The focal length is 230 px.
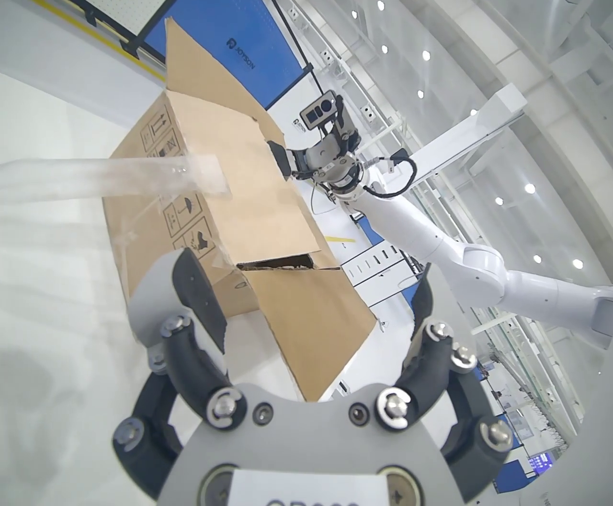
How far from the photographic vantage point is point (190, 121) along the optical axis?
0.244 metres

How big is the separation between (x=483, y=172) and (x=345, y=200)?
821.7cm

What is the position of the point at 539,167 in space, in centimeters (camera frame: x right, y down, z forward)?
(547.8, -208.0, 512.9)

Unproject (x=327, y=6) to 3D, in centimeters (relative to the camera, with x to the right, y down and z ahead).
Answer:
(45.5, -751.5, 647.3)

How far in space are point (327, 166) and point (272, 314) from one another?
0.772ft

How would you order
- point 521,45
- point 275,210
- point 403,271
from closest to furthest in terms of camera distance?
1. point 275,210
2. point 403,271
3. point 521,45

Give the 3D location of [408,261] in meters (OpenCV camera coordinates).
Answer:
(1.286, 0.113, 3.041)

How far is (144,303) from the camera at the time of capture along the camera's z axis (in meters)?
0.077

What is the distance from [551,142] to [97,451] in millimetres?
7277

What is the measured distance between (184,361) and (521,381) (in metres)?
9.178

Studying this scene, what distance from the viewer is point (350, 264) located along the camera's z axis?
3.306 metres

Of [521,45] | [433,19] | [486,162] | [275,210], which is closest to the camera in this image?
[275,210]

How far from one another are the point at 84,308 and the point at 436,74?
26.818ft

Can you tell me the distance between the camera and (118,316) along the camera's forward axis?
23.9 cm

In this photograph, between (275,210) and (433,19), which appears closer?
(275,210)

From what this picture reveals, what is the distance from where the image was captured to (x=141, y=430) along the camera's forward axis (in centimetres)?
5.6

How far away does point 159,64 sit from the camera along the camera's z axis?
6.259 feet

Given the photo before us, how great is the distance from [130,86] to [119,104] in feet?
1.034

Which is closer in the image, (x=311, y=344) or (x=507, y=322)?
(x=311, y=344)

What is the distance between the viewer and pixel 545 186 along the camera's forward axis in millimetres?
5065

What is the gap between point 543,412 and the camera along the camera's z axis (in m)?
5.580

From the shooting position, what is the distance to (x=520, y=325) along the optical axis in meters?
6.248

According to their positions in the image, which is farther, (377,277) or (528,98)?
(528,98)
